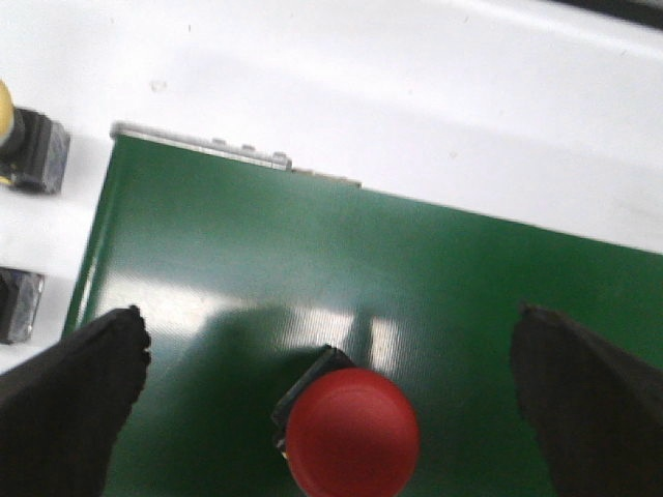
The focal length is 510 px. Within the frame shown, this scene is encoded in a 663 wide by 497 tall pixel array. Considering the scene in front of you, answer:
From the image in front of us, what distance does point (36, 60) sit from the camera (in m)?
0.287

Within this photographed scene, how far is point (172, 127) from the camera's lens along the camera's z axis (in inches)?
11.40

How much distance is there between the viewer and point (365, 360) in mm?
215

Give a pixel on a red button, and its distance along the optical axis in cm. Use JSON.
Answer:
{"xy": [352, 433], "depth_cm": 13.8}

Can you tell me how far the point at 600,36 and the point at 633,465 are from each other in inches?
13.27

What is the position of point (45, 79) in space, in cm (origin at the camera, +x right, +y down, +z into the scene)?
(-16.0, -8.2, 28.5)

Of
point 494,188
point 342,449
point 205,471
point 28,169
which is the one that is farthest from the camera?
point 494,188

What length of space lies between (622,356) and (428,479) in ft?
0.515

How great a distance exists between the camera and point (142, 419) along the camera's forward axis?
7.88 inches

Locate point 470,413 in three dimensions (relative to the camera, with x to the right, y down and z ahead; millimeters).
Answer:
(58, 79, 216)

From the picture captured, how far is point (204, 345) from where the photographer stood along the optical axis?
0.684 feet

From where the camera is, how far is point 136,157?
0.217 metres

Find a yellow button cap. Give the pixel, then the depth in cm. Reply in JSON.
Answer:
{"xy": [5, 118], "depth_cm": 21.1}

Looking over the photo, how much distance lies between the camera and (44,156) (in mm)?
253

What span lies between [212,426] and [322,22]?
23.6cm

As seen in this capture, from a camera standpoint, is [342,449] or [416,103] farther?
[416,103]

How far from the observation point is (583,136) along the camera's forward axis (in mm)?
320

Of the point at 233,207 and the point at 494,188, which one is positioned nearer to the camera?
the point at 233,207

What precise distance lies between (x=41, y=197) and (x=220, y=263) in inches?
5.05
